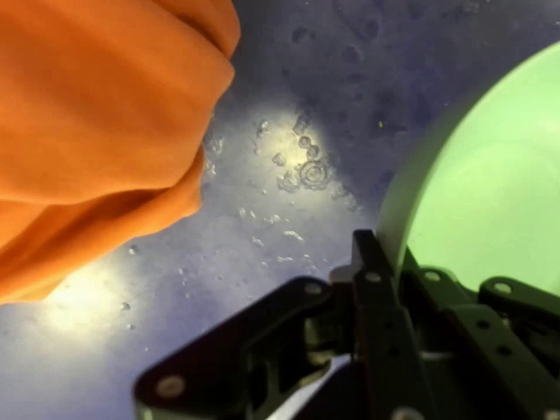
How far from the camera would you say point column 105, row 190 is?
18.1 centimetres

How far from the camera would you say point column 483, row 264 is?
20.8 centimetres

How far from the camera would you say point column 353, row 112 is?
26.3 centimetres

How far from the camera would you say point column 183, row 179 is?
21.3 centimetres

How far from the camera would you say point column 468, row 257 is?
20.6 centimetres

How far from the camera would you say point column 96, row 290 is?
30.8 centimetres

